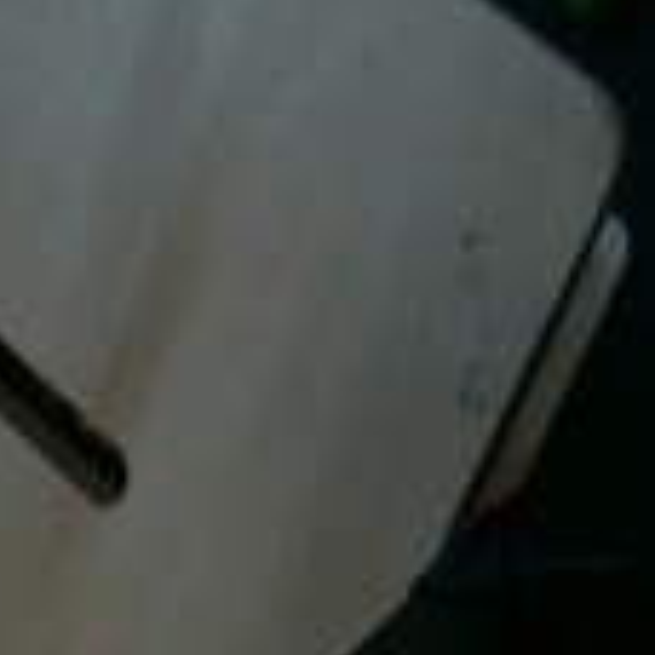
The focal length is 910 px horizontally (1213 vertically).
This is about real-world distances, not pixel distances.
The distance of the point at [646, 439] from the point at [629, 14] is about 7.8 cm.
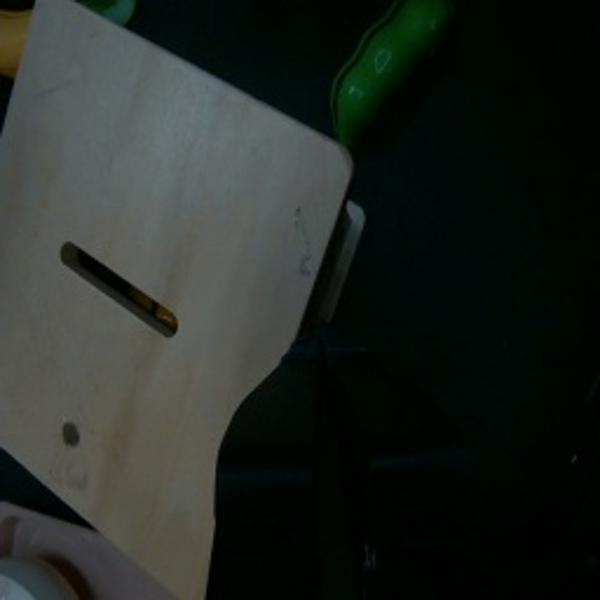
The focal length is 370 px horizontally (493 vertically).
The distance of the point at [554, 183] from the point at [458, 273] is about 6.4 cm.
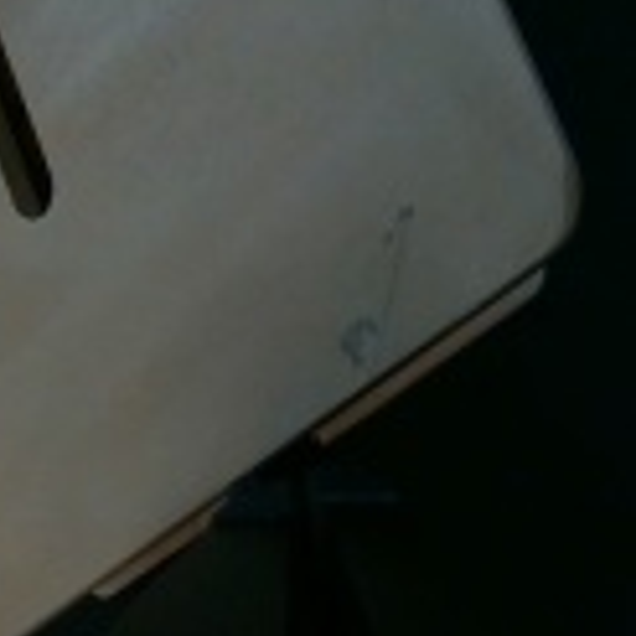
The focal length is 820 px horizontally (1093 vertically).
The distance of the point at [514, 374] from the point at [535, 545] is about 3.4 cm.
